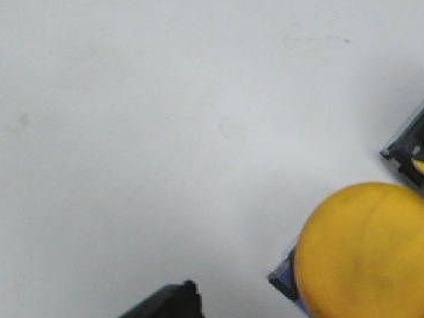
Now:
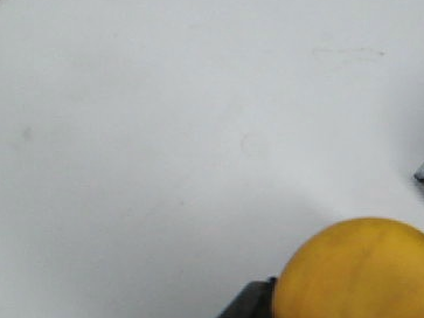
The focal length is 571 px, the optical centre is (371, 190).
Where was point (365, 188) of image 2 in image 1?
[335, 165]
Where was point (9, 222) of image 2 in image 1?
[10, 201]
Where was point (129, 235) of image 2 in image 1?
[118, 211]
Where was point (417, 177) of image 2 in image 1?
[382, 154]
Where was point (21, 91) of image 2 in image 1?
[17, 82]
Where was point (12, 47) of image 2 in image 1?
[7, 42]
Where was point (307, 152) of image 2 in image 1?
[281, 133]
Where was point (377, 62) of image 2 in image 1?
[344, 49]
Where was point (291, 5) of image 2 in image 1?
out of view
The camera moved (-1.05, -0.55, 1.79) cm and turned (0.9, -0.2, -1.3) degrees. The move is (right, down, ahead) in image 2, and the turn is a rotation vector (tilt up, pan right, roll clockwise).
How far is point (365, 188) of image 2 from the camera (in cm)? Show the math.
Match in image 1: (335, 165)
Lens distortion: small
Without the rotation = (335, 165) rotated by (-0.9, 0.2, 1.3) degrees = (337, 173)
Disparity in x = 337 − 365 = -28 px
Pixels from centre = 337 − 371 = -34 px
Depth = (focal length × move right − pixels from centre × move ahead) ÷ disparity = (571 × (-1.05) − (-34) × 1.79) ÷ (-28) = (-599.55 − (-60.86)) ÷ (-28) = -538.69 ÷ (-28) = 19.2 cm
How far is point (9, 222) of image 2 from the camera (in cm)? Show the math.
Match in image 1: (10, 201)
Lens distortion: too large to triangulate
Estimated depth ≈ 16.7 cm
